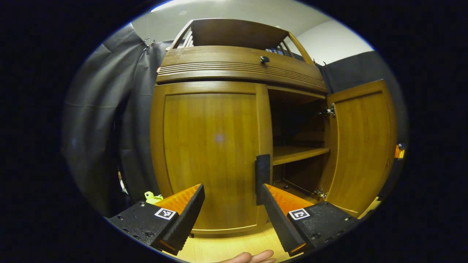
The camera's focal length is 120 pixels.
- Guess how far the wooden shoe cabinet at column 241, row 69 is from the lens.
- 243 millimeters.
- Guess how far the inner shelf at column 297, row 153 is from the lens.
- 323 millimeters.
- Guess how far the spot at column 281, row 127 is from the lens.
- 635 millimeters.
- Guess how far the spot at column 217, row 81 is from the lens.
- 238 millimeters.
